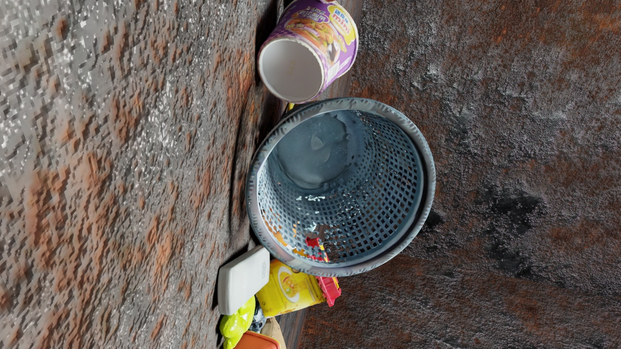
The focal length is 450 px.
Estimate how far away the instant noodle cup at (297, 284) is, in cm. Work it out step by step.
Edges: (255, 295), (340, 294)
Real span across the view ≈ 14.0 cm
Span in pixels = √((340 − 255)² + (295 − 294)²) = 85 px
Distance = focal length × real span ÷ span in pixels = 450 × 14.0 ÷ 85 = 74.1 cm
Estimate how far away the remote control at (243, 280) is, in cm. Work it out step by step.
Edges: (217, 300), (269, 254)
Real span across the view ≈ 9.2 cm
Span in pixels = √((269 − 217)² + (300 − 254)²) = 69 px
Distance = focal length × real span ÷ span in pixels = 450 × 9.2 ÷ 69 = 60.0 cm
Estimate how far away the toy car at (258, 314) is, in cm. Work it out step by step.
Edges: (256, 294), (248, 330)
Real span across the view ≈ 6.4 cm
Span in pixels = √((256 − 248)² + (330 − 294)²) = 37 px
Distance = focal length × real span ÷ span in pixels = 450 × 6.4 ÷ 37 = 77.8 cm
